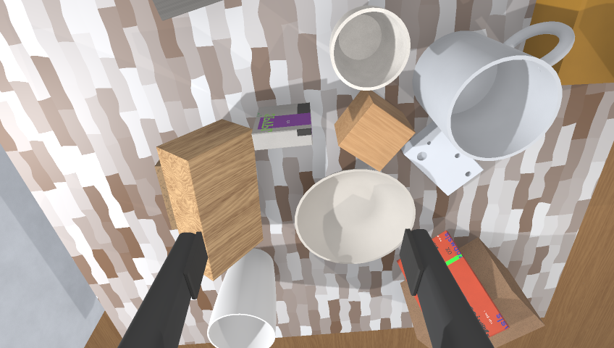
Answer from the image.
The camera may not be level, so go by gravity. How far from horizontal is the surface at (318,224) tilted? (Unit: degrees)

approx. 39°

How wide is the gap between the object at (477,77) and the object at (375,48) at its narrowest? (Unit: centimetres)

approx. 3.4 centimetres

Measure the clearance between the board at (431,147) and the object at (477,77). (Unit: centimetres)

approx. 0.5 centimetres

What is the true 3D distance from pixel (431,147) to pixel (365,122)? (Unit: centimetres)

approx. 10.4 centimetres

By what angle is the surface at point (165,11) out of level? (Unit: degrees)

approx. 0°

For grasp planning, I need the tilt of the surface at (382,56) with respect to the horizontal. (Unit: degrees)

approx. 75°

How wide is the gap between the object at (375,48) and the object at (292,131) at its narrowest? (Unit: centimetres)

approx. 5.0 centimetres

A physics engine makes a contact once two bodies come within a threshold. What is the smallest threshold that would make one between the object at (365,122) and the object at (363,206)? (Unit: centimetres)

approx. 0.9 centimetres

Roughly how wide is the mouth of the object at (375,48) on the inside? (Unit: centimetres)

approx. 6.1 centimetres

